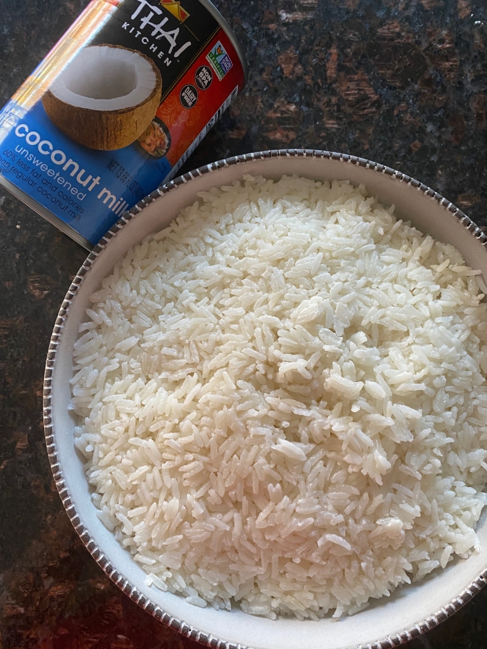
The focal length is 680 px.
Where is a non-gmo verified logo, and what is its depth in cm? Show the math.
Location: (219, 60)
Edges: (215, 45), (224, 76)
Span in the image = sqrt((224 - 215)^2 + (76 - 45)^2) = 32 px
Physical span: about 1.6 cm
Depth = focal length * physical span / span in the image = 680 * 1.6 / 32 = 34.0 cm
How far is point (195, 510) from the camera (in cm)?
31.9
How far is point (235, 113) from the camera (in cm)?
39.3
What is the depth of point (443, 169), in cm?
38.8
